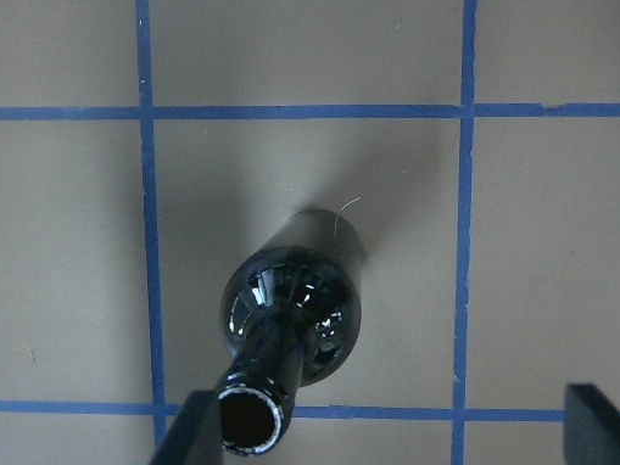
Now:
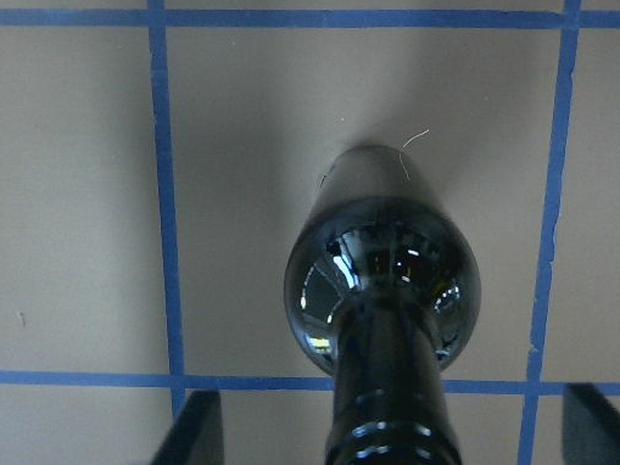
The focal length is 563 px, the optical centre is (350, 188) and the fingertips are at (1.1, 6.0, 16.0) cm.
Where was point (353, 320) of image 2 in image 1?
[255, 330]
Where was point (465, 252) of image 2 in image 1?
[350, 290]
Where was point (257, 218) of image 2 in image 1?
[224, 270]
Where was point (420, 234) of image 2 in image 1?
[318, 275]
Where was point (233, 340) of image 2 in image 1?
[205, 373]
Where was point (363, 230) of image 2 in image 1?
[276, 269]
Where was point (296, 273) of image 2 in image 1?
[227, 303]
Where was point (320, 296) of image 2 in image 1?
[242, 316]
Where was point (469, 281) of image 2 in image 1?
[350, 309]
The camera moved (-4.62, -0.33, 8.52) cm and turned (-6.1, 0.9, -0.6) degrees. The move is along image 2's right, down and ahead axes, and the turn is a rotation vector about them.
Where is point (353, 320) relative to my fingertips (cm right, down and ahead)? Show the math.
Match in image 1: (255, 330)
Lens distortion: small
With the camera's turn undone = (255, 330) rotated by (6.1, -0.9, 0.6) degrees = (247, 267)
Disparity in x = 247 - 353 = -106 px
Pixels from centre = 247 - 350 = -103 px
Depth = (focal length * move right - pixels from centre * move ahead) / disparity = (563 * (-4.62) - (-103) * 8.52) / (-106) = (-2601.06 - (-877.56)) / (-106) = -1723.5 / (-106) = 16.3 cm
Right of the camera = (x - centre x) * depth / focal length = (353 - 350) * 16.3 / 563 = 0.1 cm
Down from the camera = (y - centre y) * depth / focal length = (320 - 188) * 16.3 / 563 = 3.8 cm
Offset = (right, down, depth) - fingertips = (0.1, 3.8, 16.3) - (1.1, 6.0, 16.0) = (-1.0, -2.2, 0.3) cm
Between the fingers? no
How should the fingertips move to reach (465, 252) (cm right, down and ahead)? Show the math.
Match in image 1: (350, 290)
Lens distortion: small
With the camera's turn undone = (350, 290) rotated by (6.1, -0.9, 0.6) degrees = (340, 229)
Disparity in x = 340 - 465 = -125 px
Pixels from centre = 340 - 350 = -10 px
Depth = (focal length * move right - pixels from centre * move ahead) / disparity = (563 * (-4.62) - (-10) * 8.52) / (-125) = (-2601.06 - (-85.2)) / (-125) = -2515.86 / (-125) = 20.1 cm
Right of the camera = (x - centre x) * depth / focal length = (465 - 350) * 20.1 / 563 = 4.1 cm
Down from the camera = (y - centre y) * depth / focal length = (252 - 188) * 20.1 / 563 = 2.3 cm
Offset = (right, down, depth) - fingertips = (4.1, 2.3, 20.1) - (1.1, 6.0, 16.0) = (3.0, -3.7, 4.1) cm
Between the fingers? no
